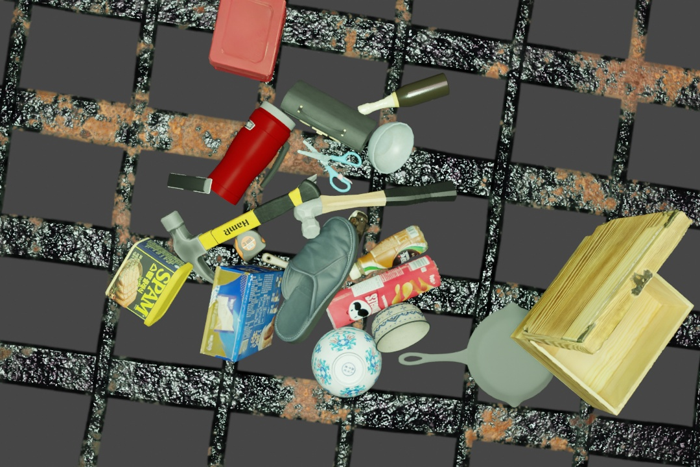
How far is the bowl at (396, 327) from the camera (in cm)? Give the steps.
Opposite edges: (374, 340), (424, 315)
Actual size ≈ 11.0 cm
Size in pixels = √((424 − 374)² + (340 − 315)²) = 56 px
Focal length ≈ 590 px
Distance = focal length × actual size ÷ size in pixels = 590 × 11.0 ÷ 56 = 115.9 cm
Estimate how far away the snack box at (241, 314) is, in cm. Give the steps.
Opposite edges: (251, 265), (233, 362)
Actual size ≈ 18.2 cm
Size in pixels = √((251 − 233)² + (362 − 265)²) = 99 px
Distance = focal length × actual size ÷ size in pixels = 590 × 18.2 ÷ 99 = 108.5 cm
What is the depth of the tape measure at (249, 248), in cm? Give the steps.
Opposite edges: (237, 254), (260, 235)
Actual size ≈ 5.9 cm
Size in pixels = √((260 − 237)² + (254 − 235)²) = 30 px
Distance = focal length × actual size ÷ size in pixels = 590 × 5.9 ÷ 30 = 116.0 cm
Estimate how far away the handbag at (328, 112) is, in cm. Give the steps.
Opposite edges: (285, 93), (369, 137)
Actual size ≈ 17.6 cm
Size in pixels = √((369 − 285)² + (137 − 93)²) = 95 px
Distance = focal length × actual size ÷ size in pixels = 590 × 17.6 ÷ 95 = 109.3 cm
